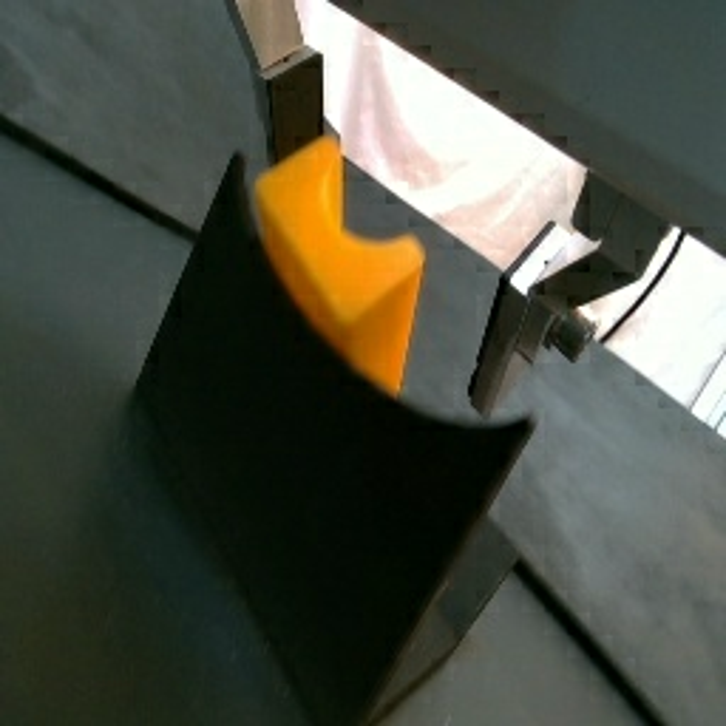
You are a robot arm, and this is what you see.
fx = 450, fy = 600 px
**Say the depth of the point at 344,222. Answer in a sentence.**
Seen from the camera, the point at 344,222 lies at a depth of 20.0 in.

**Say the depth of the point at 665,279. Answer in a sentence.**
Seen from the camera, the point at 665,279 lies at a depth of 18.8 in.

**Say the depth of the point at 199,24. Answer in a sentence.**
Seen from the camera, the point at 199,24 lies at a depth of 16.3 in.

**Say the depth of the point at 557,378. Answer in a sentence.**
Seen from the camera, the point at 557,378 lies at a depth of 15.1 in.

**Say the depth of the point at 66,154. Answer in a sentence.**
Seen from the camera, the point at 66,154 lies at a depth of 11.8 in.

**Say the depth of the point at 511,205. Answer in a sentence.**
Seen from the camera, the point at 511,205 lies at a depth of 23.0 in.

